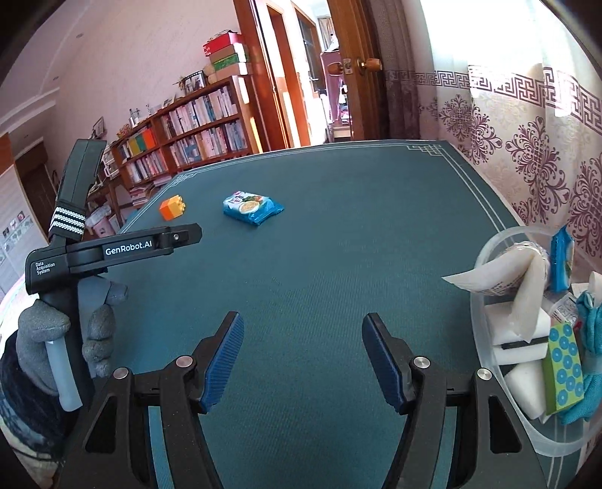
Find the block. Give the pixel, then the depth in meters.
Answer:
(172,208), 0.391 meters

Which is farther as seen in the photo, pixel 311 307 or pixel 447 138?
pixel 447 138

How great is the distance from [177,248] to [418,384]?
13.69 inches

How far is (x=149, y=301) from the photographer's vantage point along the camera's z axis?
244 mm

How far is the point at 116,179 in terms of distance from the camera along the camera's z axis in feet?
5.800

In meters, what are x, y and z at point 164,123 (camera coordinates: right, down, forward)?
(-1.080, -1.043, 1.386)

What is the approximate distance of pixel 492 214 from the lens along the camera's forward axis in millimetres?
228

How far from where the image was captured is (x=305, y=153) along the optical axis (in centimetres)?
49.2

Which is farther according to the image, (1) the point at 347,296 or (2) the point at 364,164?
(2) the point at 364,164

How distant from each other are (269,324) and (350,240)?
125 millimetres

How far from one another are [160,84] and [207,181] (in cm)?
172.2

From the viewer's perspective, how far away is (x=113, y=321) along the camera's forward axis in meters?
0.151

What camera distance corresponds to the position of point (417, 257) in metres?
0.211

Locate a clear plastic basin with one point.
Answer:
(485, 338)

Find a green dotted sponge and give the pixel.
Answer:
(564, 369)

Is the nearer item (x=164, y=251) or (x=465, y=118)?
(x=164, y=251)

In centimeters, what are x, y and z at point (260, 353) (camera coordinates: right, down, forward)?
(-3.3, 7.9, 17.3)

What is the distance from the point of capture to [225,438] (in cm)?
12.2

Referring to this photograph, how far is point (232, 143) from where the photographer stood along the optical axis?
140.2 cm

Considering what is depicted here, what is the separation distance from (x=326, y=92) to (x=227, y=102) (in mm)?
1832

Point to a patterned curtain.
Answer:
(526, 149)
